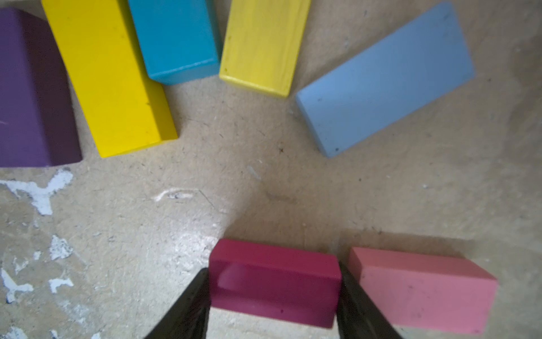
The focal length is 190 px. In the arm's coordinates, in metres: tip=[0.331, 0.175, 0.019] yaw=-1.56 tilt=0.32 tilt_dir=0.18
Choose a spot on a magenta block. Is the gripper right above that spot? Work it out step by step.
Magenta block: pixel (274, 282)
Spot straight below the gripper: (270, 277)
Gap right in the image ≈ 0.002 m
Gap up in the image ≈ 0.005 m (as if seen from straight overhead; perspective puts the point's pixel below the landing spot)
Image right, in the arm's axes = (cos(yaw), sin(yaw)) = (cos(-1.56), sin(-1.56)) = (0.011, -1.000)
Image up, in the arm's axes = (-sin(yaw), cos(yaw)) = (1.000, 0.011)
Move = gap right × image right + gap up × image up = 0.002 × (0.011, -1.000) + 0.005 × (1.000, 0.011) = (0.005, -0.002) m
New position = tip + move = (0.331, 0.175) + (0.005, -0.002) = (0.336, 0.173) m
Length of the move = √(0.005² + (-0.002)²) = 0.005 m
Lined up (within 0.02 m)? 0.005 < 0.02, so yes
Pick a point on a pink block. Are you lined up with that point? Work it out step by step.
Pink block: pixel (422, 290)
Spot straight below the gripper: (270, 277)
Gap right in the image ≈ 0.070 m
Gap up in the image ≈ 0.001 m
Image right, in the arm's axes = (cos(yaw), sin(yaw)) = (cos(-1.56), sin(-1.56)) = (0.011, -1.000)
Image up, in the arm's axes = (-sin(yaw), cos(yaw)) = (1.000, 0.011)
Move = gap right × image right + gap up × image up = 0.070 × (0.011, -1.000) + 0.001 × (1.000, 0.011) = (0.002, -0.070) m
New position = tip + move = (0.331, 0.175) + (0.002, -0.070) = (0.333, 0.105) m
Length of the move = √(0.002² + (-0.070)²) = 0.070 m
Lined up (within 0.02 m)? 0.070 ≥ 0.02, so no
